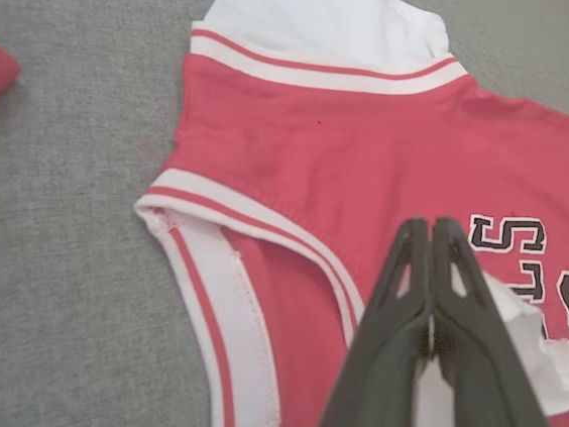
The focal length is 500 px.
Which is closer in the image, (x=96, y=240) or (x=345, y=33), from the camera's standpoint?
(x=96, y=240)

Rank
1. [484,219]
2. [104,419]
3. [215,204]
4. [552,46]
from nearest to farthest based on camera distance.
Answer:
[104,419], [215,204], [484,219], [552,46]

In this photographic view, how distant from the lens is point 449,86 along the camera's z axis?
0.283m

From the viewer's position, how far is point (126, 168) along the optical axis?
19.7 cm

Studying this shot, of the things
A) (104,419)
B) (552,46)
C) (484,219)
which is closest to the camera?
(104,419)

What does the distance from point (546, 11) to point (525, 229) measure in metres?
0.252

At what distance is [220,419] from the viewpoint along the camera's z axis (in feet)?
0.606

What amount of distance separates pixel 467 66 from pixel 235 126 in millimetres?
173

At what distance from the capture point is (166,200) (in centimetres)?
19.7

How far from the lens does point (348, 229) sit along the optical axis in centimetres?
22.2

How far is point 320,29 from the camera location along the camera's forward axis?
25.7 centimetres

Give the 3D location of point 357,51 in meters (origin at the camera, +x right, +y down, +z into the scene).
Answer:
(0.037, -0.087, 0.261)

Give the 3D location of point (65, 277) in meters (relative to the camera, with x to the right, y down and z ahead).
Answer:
(-0.066, 0.019, 0.180)

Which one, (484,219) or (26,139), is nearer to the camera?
(26,139)

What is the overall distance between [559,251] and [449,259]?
232mm

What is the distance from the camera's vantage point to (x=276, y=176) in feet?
0.712

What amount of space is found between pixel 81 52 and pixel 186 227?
0.253ft

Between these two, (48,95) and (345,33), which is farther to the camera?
(345,33)

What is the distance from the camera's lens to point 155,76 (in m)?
0.213

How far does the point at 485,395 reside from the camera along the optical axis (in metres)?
0.065

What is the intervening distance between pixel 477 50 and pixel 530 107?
5.5 centimetres

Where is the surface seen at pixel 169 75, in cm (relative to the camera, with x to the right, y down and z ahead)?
(-4.6, -5.7, 21.6)

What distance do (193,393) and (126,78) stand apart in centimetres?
11.8
